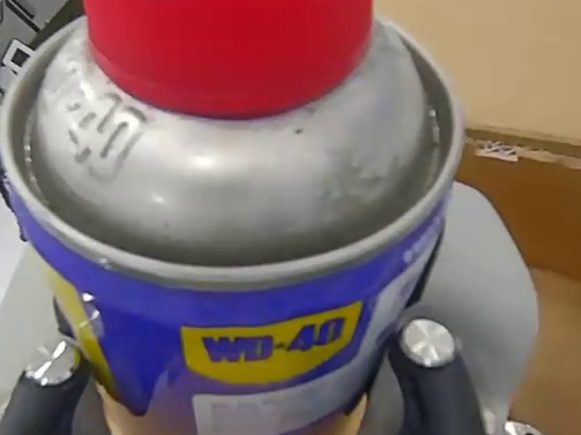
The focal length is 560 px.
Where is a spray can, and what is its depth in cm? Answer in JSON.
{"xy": [229, 157], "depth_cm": 6.2}
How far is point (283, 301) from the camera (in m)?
0.066
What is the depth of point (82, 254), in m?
0.065
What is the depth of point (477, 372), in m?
0.090
